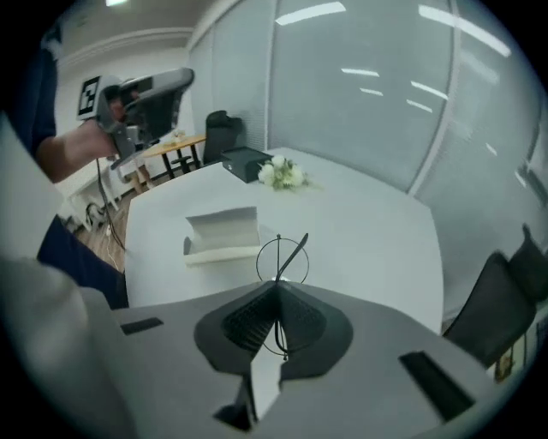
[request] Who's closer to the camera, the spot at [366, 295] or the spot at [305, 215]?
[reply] The spot at [366, 295]
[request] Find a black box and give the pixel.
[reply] [245, 161]
